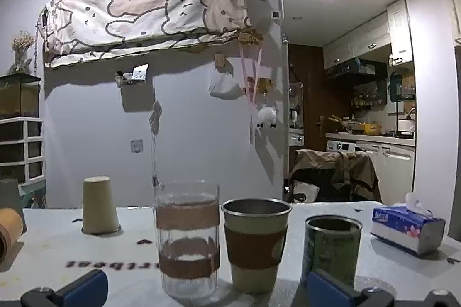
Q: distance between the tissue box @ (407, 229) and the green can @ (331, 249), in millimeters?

206 mm or so.

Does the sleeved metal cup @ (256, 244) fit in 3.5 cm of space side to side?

no

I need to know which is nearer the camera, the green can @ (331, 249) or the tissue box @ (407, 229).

The green can.

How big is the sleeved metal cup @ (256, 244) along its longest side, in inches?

It's 4.7 in long.

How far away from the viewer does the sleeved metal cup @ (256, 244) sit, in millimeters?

332 mm from the camera.

